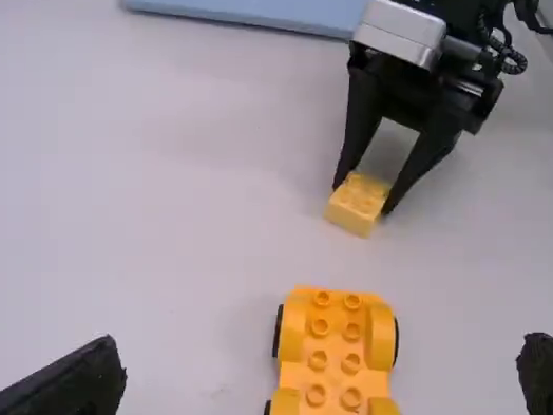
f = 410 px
Does the end effector need a leftward or rightward shift to align with the yellow block at <357, 202>? Answer: Confirmed: right.
From the tips of the fingers, how far forward along the approach axis is the yellow block at <357, 202>? Answer: 6.8 inches from the fingertips.
